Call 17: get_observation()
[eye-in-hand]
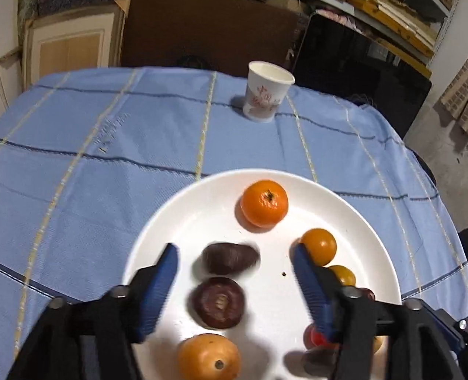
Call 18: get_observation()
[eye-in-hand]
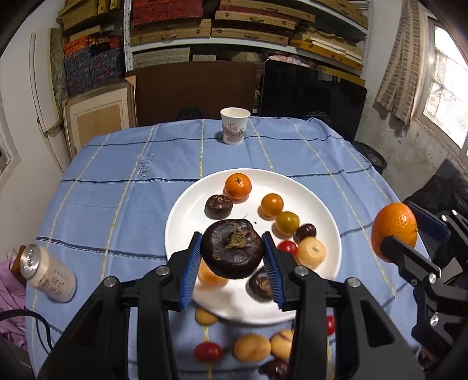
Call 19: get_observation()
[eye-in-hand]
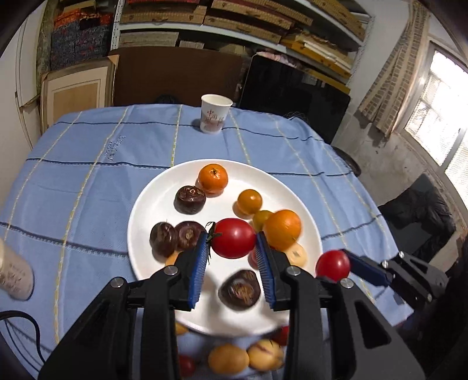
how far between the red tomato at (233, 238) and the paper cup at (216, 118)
about 333mm
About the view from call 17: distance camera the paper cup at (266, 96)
about 311mm
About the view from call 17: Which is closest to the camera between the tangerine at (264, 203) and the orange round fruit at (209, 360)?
the orange round fruit
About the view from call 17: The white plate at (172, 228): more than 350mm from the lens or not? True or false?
false
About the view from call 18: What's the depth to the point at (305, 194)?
about 300mm
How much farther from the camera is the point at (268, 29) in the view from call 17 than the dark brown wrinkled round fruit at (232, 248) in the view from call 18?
788mm
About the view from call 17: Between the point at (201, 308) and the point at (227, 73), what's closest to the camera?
the point at (201, 308)
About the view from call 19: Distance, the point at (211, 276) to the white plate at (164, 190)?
about 130mm
